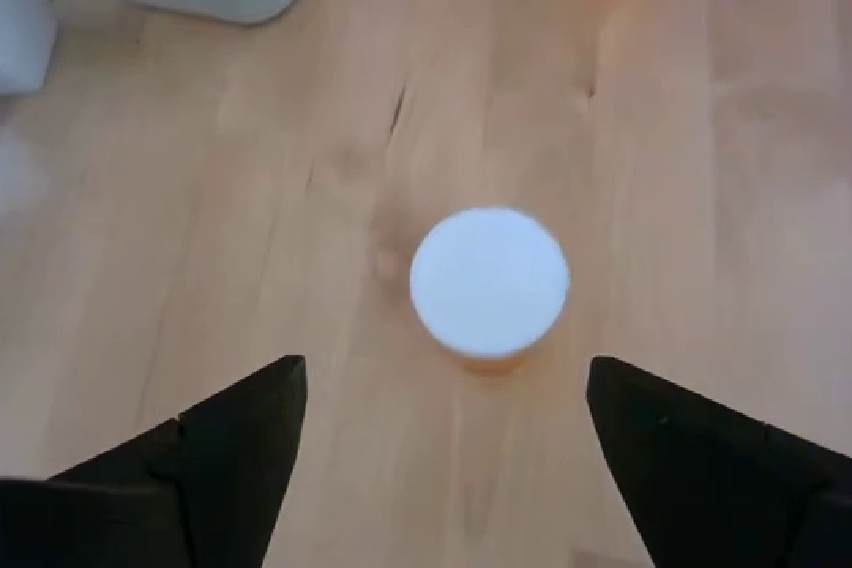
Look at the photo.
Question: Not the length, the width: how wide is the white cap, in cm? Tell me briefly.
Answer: In reality, the white cap is 4.2 centimeters wide.

